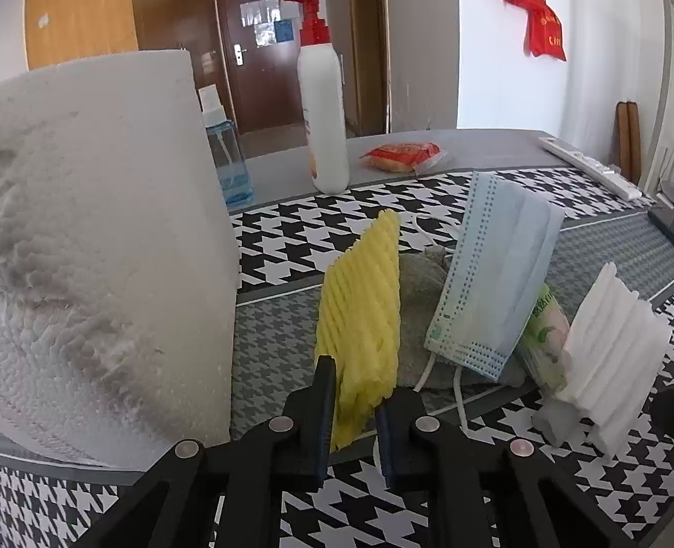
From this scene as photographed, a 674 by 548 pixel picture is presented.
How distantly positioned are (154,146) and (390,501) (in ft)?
0.555

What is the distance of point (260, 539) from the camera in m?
0.040

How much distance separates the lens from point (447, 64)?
1067 millimetres

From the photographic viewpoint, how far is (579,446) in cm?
9.8

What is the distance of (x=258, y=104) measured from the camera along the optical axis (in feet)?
10.293

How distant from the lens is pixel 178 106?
0.120 metres

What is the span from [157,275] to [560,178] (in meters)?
0.421

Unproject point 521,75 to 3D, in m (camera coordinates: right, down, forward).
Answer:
(0.837, -0.934, 1.026)

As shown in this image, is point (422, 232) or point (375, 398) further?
point (422, 232)

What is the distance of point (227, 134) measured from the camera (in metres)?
0.262

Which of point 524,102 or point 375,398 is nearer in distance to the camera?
point 375,398

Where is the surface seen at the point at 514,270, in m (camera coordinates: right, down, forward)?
(0.075, -0.002, 0.116)

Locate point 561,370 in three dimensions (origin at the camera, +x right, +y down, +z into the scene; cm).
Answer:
(9.8, 4.2, 10.4)

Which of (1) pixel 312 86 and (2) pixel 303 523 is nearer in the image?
(2) pixel 303 523

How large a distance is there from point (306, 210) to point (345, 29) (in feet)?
9.399

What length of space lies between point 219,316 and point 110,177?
98mm

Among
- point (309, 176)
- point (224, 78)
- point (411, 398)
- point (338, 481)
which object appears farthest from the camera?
point (224, 78)

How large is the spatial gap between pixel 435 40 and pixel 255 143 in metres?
2.284

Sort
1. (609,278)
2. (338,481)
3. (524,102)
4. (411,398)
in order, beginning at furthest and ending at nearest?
(524,102) > (609,278) > (338,481) > (411,398)

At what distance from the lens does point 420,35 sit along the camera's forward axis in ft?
3.827

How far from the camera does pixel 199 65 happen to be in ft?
6.997

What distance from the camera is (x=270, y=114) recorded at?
10.674 ft

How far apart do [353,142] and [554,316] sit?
0.367 m
